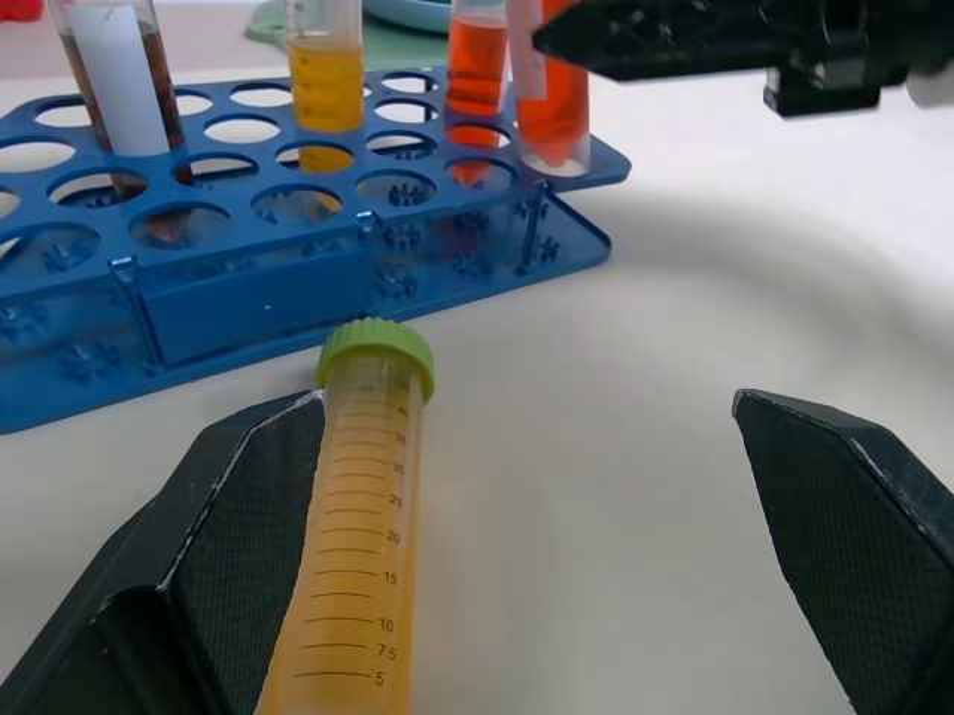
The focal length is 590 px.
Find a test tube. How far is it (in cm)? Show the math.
Location: (552, 88)
Edges: (514, 90), (588, 83)
Size in pixels = sqrt((588 - 514)^2 + (90 - 83)^2) = 74 px
True size ≈ 2.7 cm
Depth = focal length * true size / size in pixels = 590 * 2.7 / 74 = 21.5 cm
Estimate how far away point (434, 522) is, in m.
0.159
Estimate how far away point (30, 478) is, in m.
0.157
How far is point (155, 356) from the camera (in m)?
0.181
